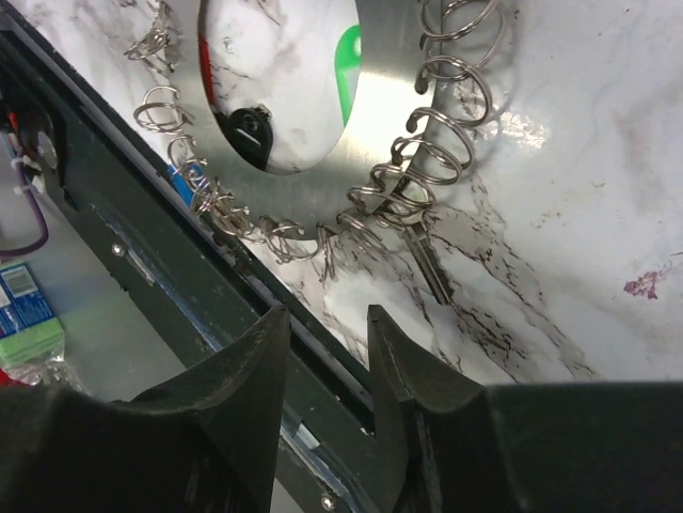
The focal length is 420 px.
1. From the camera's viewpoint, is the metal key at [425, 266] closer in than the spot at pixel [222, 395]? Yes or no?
no
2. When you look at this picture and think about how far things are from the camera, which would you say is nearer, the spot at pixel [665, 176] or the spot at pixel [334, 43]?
the spot at pixel [665, 176]
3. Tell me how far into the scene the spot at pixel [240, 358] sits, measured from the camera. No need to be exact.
9 centimetres
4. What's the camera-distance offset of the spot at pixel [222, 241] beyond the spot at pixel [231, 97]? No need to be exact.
6 centimetres
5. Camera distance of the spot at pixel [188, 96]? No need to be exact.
20 centimetres
